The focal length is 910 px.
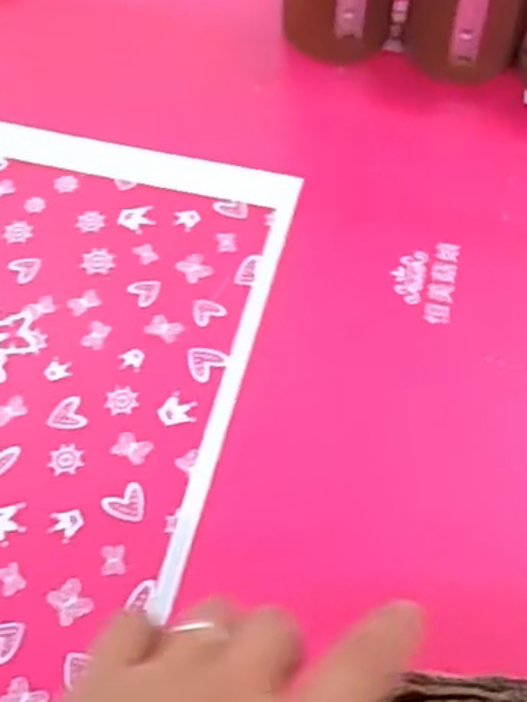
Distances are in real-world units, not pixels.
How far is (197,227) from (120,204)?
0.051 metres

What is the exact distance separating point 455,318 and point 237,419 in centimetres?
13.8

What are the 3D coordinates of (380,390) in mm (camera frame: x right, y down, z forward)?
(63, 21, 488)

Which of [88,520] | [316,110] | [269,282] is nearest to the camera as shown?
[88,520]

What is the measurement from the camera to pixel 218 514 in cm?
45.0

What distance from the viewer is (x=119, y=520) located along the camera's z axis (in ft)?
1.482

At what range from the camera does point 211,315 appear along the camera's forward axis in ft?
1.687

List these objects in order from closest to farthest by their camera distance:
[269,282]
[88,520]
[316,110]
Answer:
[88,520] < [269,282] < [316,110]

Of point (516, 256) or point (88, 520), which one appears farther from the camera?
point (516, 256)

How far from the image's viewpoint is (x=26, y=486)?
18.24 inches

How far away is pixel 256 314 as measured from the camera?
20.26 inches

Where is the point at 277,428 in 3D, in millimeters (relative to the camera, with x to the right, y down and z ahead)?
(8, 40, 476)

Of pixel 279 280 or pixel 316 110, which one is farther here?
pixel 316 110

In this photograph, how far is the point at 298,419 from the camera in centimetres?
47.9

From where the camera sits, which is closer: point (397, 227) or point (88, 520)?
point (88, 520)

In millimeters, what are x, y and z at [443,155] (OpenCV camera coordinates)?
(116, -126, 573)

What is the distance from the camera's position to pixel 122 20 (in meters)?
0.651

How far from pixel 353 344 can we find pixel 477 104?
21.2cm

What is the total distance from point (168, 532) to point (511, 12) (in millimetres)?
387

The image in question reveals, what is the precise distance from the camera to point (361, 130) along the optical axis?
1.912ft

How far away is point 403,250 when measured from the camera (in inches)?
21.07

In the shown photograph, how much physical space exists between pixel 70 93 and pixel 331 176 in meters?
0.196

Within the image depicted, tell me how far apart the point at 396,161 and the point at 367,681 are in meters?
0.360
